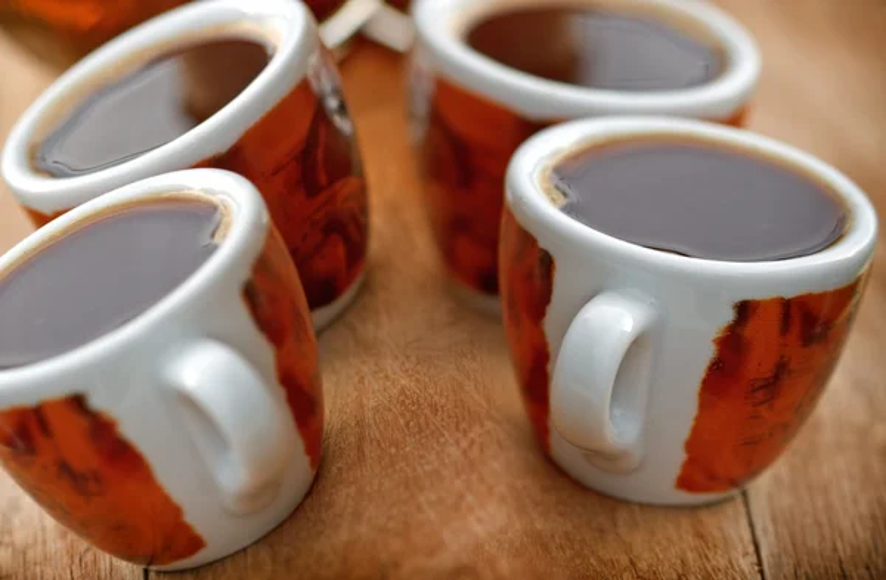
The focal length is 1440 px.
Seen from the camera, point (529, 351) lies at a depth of 269 mm.
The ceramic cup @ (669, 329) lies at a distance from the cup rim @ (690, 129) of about 52 mm.
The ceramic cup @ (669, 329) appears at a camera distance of 245 mm.
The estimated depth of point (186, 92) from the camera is 296 mm.
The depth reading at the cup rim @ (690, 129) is 280 mm.
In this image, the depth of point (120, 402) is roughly 231 mm.
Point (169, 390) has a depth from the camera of 232 mm.
